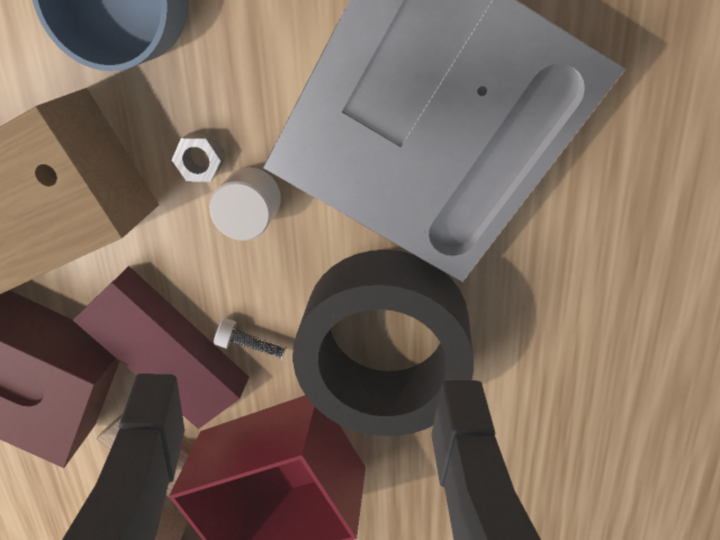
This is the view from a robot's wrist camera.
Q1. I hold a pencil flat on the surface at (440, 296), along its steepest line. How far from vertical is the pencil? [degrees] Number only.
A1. 0

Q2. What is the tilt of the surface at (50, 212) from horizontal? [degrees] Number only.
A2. 0

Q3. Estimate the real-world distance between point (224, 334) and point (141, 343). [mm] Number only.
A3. 57

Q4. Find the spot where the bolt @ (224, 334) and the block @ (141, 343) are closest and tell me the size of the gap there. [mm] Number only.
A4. 10

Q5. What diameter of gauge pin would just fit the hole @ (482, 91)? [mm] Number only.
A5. 5

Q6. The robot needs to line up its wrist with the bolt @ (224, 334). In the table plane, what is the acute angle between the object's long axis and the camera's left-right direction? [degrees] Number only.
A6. 19

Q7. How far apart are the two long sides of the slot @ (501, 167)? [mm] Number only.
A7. 26

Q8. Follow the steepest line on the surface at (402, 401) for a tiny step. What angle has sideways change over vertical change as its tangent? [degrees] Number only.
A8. 0

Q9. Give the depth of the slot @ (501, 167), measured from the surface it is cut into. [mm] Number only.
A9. 12

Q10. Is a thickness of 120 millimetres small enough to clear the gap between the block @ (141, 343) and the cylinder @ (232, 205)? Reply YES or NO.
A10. NO

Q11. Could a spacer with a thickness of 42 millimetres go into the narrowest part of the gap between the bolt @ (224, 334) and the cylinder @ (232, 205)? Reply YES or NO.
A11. YES

